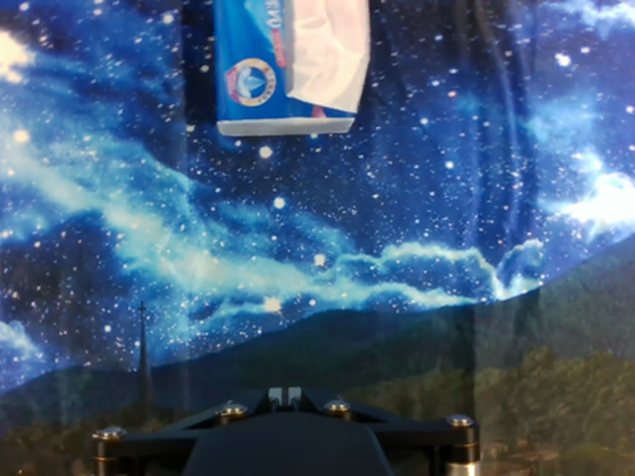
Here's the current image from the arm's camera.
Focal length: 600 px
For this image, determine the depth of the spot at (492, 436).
The depth is 46.0 centimetres.
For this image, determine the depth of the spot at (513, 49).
The depth is 46.1 centimetres.
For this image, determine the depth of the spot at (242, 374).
The depth is 43.8 centimetres.
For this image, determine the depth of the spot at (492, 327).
The depth is 46.0 centimetres.
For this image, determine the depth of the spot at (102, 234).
The depth is 42.6 centimetres.
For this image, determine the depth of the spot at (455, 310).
The depth is 45.6 centimetres.
